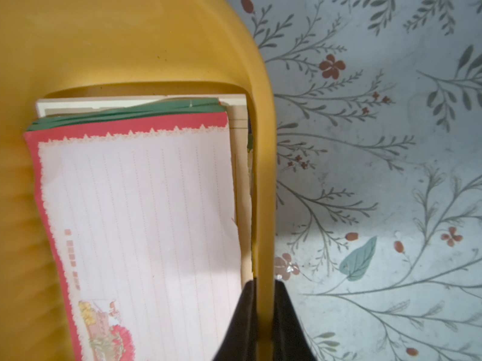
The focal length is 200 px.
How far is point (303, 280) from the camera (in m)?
0.144
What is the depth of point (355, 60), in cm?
12.8
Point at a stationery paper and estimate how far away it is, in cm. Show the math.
Pixel: (133, 184)
Endpoints: (53, 251), (237, 232)
Apparent span = √((237 - 53)² + (251 - 232)²) = 185 px
Real span ≈ 11.6 cm
Depth = focal length × real span / apparent span = 200 × 11.6 / 185 = 12.5 cm
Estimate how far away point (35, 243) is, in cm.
12.2
